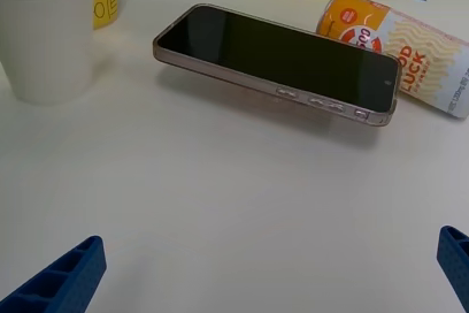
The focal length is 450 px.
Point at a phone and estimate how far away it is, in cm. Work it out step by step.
Location: (330, 75)
Endpoints: (167, 28), (396, 95)
Span in the image = √((396 − 167)² + (95 − 28)²) = 239 px
Actual span ≈ 16.2 cm
Depth = focal length × actual span ÷ span in the image = 450 × 16.2 ÷ 239 = 30.5 cm
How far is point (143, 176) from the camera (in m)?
0.258
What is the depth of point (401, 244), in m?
0.246
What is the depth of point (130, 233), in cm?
22.9
